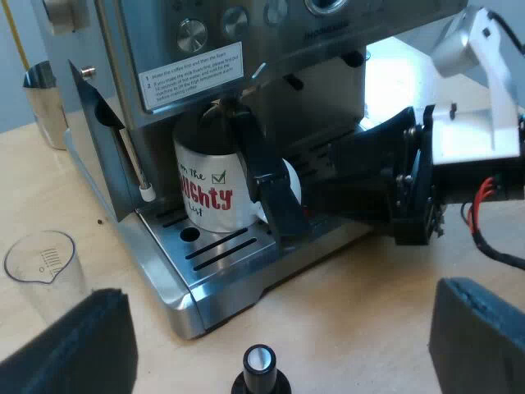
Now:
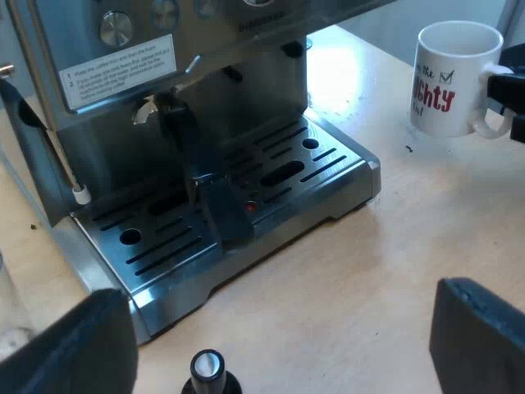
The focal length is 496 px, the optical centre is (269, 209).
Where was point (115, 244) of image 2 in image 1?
[175, 240]
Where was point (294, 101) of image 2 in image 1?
[351, 110]
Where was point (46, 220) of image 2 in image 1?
[113, 215]
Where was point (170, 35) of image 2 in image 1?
[239, 43]
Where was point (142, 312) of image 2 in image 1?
[198, 306]
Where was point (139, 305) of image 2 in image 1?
[196, 299]
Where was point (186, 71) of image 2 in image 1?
[252, 76]
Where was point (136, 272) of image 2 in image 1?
[194, 268]
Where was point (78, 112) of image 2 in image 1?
[153, 112]
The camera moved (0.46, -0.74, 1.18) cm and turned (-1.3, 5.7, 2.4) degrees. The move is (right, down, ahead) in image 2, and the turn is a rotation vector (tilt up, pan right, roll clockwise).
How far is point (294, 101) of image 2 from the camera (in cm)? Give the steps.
Same point in image 1: (351, 110)
Lens distortion: small
Corrected for the turn = (351, 110) rotated by (1.3, -5.7, -2.4) degrees = (297, 97)
Shift in y = 97 - 101 = -4 px, too small to triangulate
Depth ≈ 57.8 cm
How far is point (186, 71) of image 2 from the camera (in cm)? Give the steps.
Same point in image 1: (252, 76)
Lens distortion: small
Corrected for the turn = (252, 76) rotated by (1.3, -5.7, -2.4) degrees = (196, 64)
Shift in x = 196 - 186 = 10 px
Pixels from centre = 196 - 269 = -73 px
Depth = (focal length × move right - pixels from centre × move ahead) / shift = (496 × 0.46 - (-73) × 1.18) / 10 = (228.16 - (-86.14)) / 10 = 314.3 / 10 = 31.4 cm
